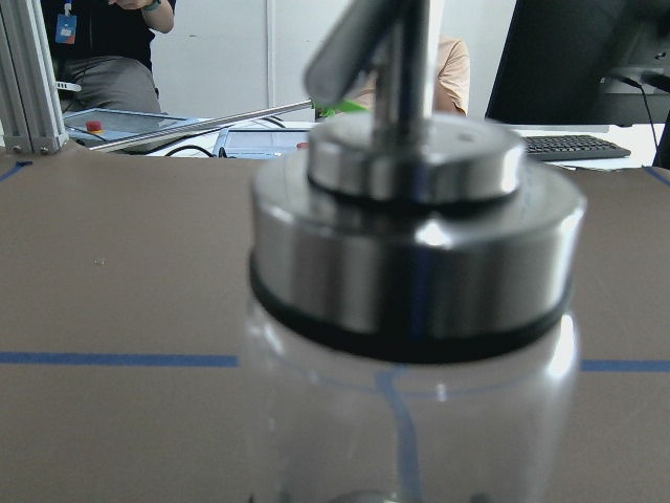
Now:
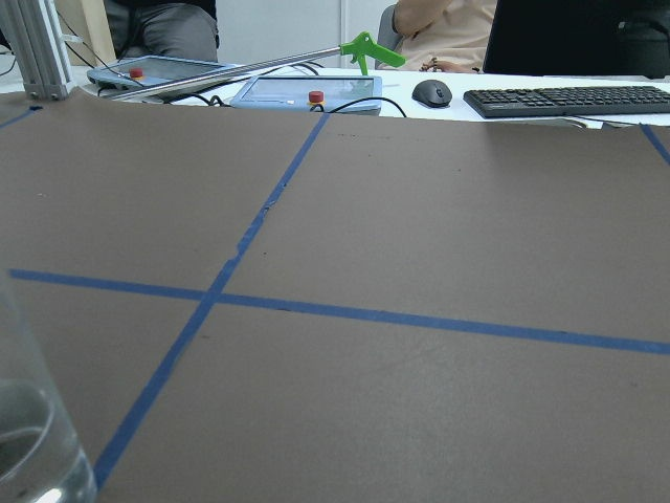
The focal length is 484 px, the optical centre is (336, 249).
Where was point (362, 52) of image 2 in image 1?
[333, 108]
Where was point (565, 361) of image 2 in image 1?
out of view
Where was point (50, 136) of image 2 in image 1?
[61, 195]
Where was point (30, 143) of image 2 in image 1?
[40, 203]
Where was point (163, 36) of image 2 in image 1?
[100, 89]
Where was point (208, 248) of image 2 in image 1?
hidden
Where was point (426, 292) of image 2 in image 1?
[592, 337]
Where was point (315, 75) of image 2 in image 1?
[285, 128]
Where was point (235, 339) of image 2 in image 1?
[448, 410]
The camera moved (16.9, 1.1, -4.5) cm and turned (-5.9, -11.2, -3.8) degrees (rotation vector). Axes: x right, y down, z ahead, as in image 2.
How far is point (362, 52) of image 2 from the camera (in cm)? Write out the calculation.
In image 1: (333, 108)
Lens distortion: small
With the camera's turn undone = (333, 108) rotated by (5.9, 11.2, 3.8) degrees = (442, 52)
Shift in x = 442 - 362 = 80 px
Pixels from centre = 442 - 336 = 106 px
Depth = (focal length × move right - pixels from centre × move ahead) / shift = (484 × 16.9 - 106 × (-4.5)) / 80 = (8179.6 - (-477)) / 80 = 8656.6 / 80 = 108.2 cm
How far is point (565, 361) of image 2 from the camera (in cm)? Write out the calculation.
In image 1: out of view, so can't triangulate
Depth ≈ 28.7 cm
